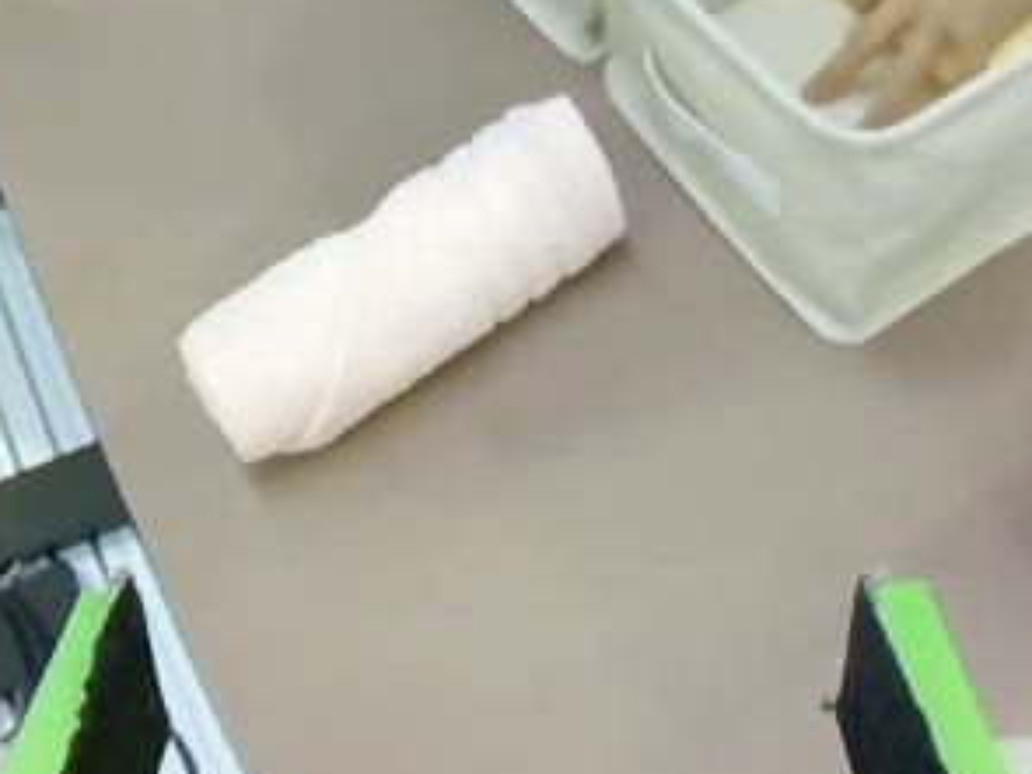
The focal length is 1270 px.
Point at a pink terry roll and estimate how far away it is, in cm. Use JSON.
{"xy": [313, 344], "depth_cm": 56.1}
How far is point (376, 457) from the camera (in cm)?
60.2
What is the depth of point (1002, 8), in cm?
52.0
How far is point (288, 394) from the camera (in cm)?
56.0
